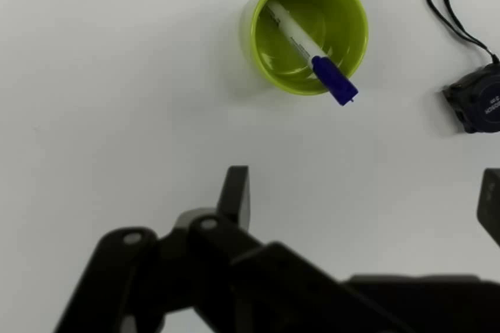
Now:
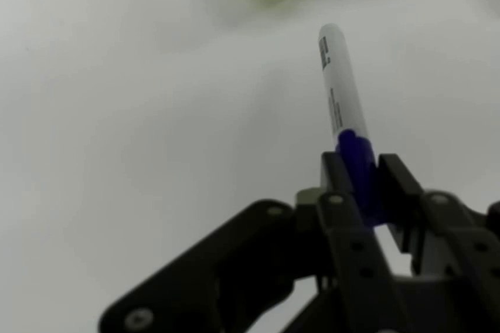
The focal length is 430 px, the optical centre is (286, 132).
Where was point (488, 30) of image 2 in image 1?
[432, 146]
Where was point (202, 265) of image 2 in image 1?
on the gripper
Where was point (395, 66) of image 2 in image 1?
[358, 167]
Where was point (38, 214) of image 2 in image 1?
[19, 277]
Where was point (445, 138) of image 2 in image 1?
[391, 227]
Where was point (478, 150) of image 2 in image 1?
[417, 239]
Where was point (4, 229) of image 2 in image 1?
out of view
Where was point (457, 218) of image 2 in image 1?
on the gripper
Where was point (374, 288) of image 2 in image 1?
on the gripper
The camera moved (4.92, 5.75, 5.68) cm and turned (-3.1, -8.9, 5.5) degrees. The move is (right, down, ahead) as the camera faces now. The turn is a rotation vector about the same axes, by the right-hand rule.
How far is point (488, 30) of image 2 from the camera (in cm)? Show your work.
Match in image 1: (432, 146)
Lens distortion: small
Corrected for the turn = (432, 146) rotated by (3.1, 8.9, -5.5) degrees = (511, 104)
Disparity in y = 104 − 30 = 74 px
Pixels from centre = 104 − 132 = -28 px
Depth = (focal length × move down − pixels from centre × move ahead) / disparity = (430 × 5.75 − (-28) × 5.68) / 74 = (2472.5 − (-159.04)) / 74 = 2631.54 / 74 = 35.6 cm
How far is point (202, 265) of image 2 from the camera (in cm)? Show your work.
Match in image 1: it moves with the camera, so can't triangulate
Depth by eye ≈ 9.8 cm
